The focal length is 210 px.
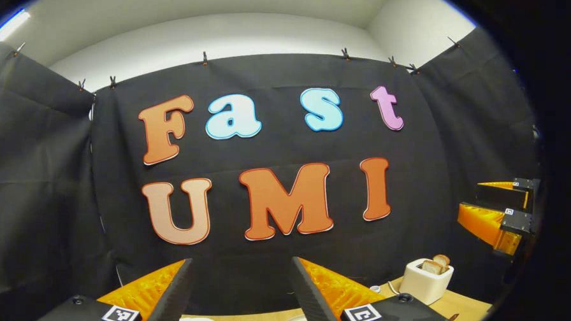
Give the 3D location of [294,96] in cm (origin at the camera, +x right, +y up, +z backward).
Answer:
(5.2, 32.8, -88.6)

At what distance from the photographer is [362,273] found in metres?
0.69

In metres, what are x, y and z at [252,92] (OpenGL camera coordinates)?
(-0.139, 0.356, -0.880)

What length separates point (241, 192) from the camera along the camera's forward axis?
2.488 feet

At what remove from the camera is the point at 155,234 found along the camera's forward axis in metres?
0.71

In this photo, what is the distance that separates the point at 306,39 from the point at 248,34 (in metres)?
0.38

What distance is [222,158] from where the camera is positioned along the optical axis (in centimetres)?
78.7

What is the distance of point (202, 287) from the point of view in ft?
2.17

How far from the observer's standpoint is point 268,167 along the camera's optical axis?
78.8 centimetres

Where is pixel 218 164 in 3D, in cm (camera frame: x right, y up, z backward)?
(-26.4, -1.3, -78.0)

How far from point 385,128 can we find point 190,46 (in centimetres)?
123.9

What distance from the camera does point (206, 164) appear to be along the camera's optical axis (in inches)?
30.58

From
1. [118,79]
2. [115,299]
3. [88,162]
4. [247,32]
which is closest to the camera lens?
[115,299]

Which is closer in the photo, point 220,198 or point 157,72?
point 220,198

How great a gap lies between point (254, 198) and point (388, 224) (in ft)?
1.89

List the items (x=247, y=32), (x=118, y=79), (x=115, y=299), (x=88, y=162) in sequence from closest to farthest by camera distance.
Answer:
1. (x=115, y=299)
2. (x=88, y=162)
3. (x=118, y=79)
4. (x=247, y=32)

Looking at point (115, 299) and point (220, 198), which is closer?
point (115, 299)

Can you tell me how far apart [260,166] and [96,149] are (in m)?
0.86

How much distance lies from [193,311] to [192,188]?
2.272 ft

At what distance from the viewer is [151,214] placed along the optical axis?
2.347 feet

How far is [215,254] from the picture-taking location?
699 millimetres

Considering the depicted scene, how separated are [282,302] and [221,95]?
1091 millimetres

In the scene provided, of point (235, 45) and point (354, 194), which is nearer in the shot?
point (354, 194)
